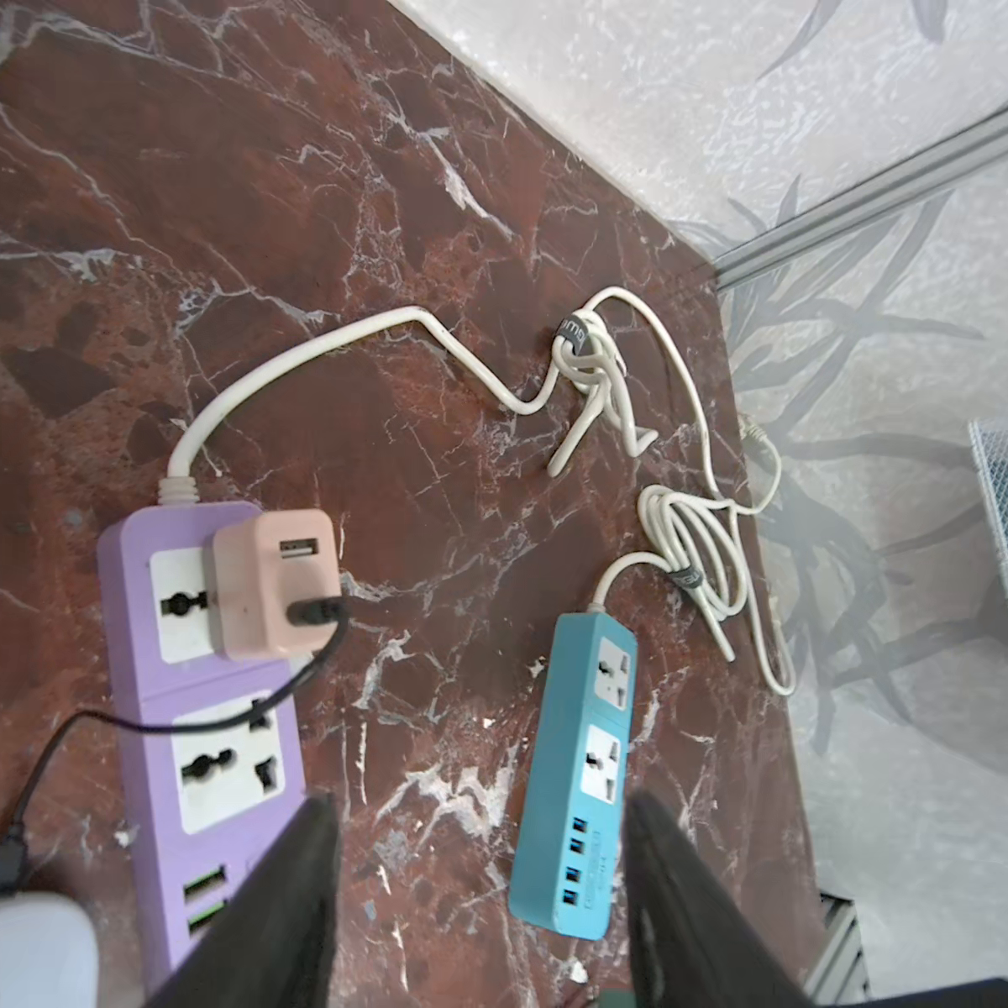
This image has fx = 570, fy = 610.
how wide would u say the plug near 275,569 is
4 cm
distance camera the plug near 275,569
16 cm
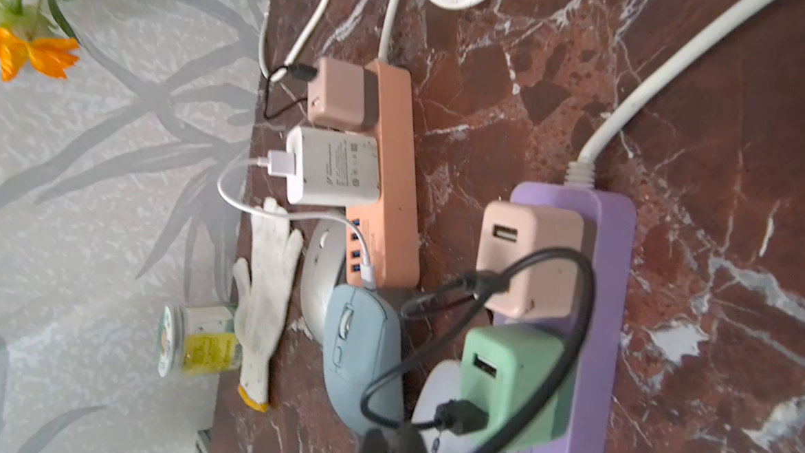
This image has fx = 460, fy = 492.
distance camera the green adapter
17 cm
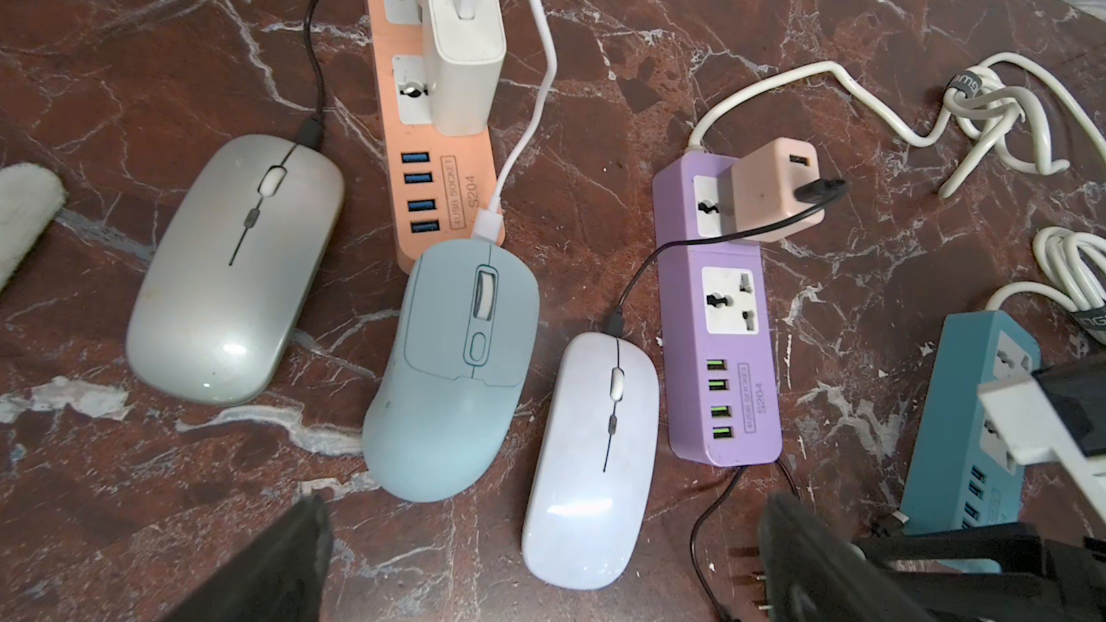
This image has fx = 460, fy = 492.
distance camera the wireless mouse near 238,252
19 cm
